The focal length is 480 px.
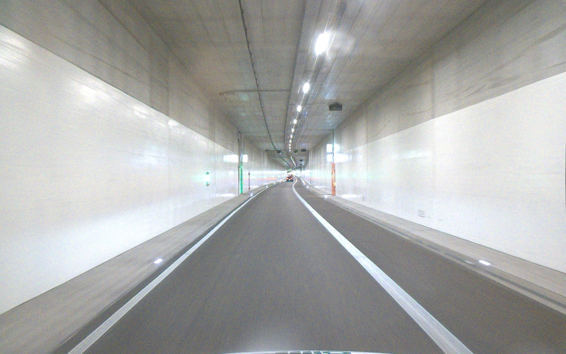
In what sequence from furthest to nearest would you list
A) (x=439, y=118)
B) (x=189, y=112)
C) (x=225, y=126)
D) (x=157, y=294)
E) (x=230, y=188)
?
(x=230, y=188) → (x=225, y=126) → (x=189, y=112) → (x=439, y=118) → (x=157, y=294)

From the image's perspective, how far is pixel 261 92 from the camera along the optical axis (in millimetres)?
20198

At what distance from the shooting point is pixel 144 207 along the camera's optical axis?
35.2 ft

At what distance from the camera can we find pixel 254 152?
58296 millimetres

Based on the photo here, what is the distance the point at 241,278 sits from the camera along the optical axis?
7392 millimetres

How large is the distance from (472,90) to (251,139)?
34311 mm

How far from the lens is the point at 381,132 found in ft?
67.4

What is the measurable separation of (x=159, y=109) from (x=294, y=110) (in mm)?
14283

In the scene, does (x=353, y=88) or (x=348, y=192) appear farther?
(x=348, y=192)

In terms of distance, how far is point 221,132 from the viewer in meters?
26.2

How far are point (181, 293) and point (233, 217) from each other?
468 inches

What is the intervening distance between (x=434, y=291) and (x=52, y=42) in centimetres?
615

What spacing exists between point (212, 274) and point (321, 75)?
10.1m

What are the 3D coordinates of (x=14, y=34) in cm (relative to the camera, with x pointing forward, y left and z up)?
(543, 312, 152)

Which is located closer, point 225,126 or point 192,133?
point 192,133

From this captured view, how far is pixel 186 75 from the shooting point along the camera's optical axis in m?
15.9

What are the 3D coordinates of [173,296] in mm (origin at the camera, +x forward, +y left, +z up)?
(6333, 1523, -1543)

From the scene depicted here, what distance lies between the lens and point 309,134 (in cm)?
4045

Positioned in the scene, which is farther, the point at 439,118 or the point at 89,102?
the point at 439,118

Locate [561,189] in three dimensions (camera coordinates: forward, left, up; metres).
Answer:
(7.57, -4.36, -0.24)

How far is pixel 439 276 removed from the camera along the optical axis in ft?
25.4

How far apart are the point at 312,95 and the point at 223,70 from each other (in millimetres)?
5288

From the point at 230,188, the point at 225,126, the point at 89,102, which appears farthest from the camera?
the point at 230,188
